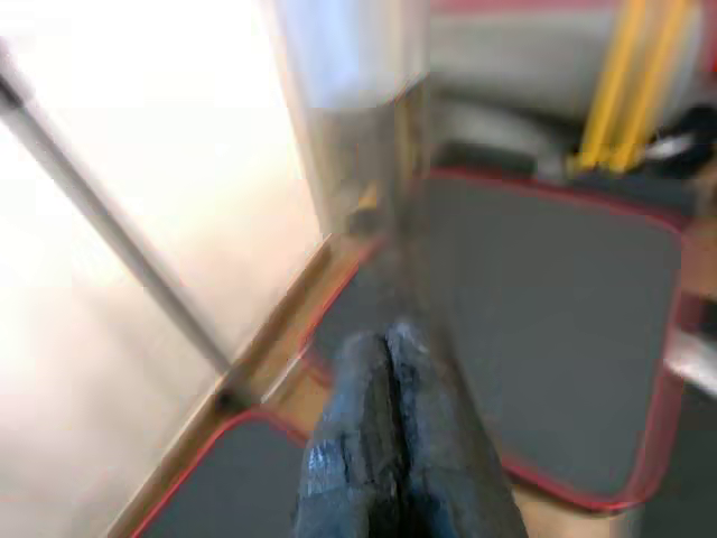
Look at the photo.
[request] What is the Euclidean distance between the spot at pixel (525, 101) and the spot at pixel (95, 302)? In cm, please. Answer in a sentence.
[reply] A string stretched from the spot at pixel (525, 101) to the spot at pixel (95, 302) would measure 89.8 cm.
[request] The spot at pixel (419, 368) vs the spot at pixel (525, 101): is the first one nearer the camera?
[reply] yes
[request] Depth estimate for the spot at pixel (247, 312), please. In cm, please. Answer in a sentence.
[reply] The distance between the lens and the spot at pixel (247, 312) is 87.5 cm.
[request] In terms of distance to the camera, which is greater: the spot at pixel (431, 404) or the spot at pixel (100, 210)? Answer in a sentence.
[reply] Between the spot at pixel (431, 404) and the spot at pixel (100, 210), the one lying at greater depth is the spot at pixel (100, 210).
[request] How far is the spot at pixel (95, 302) from me, looking through this camera? In cm, please. Answer in a sentence.
[reply] The z-distance from the camera to the spot at pixel (95, 302) is 57.8 cm.
[request] What depth does the camera see the spot at pixel (426, 54) at? In cm, please. Answer in a sentence.
[reply] The spot at pixel (426, 54) has a depth from the camera of 91.3 cm.
[request] Compute the norm of the vector from the spot at pixel (419, 368) to the spot at pixel (431, 404). In cm, please. Reply in plain English.
[reply] Straight-line distance, the spot at pixel (419, 368) to the spot at pixel (431, 404): 0.8 cm.
[request] Report the point-to-point distance between the spot at pixel (247, 312) and the spot at pixel (426, 54). In cm, please. Answer in a sentence.
[reply] Going straight from the spot at pixel (247, 312) to the spot at pixel (426, 54) covers 62.4 cm.
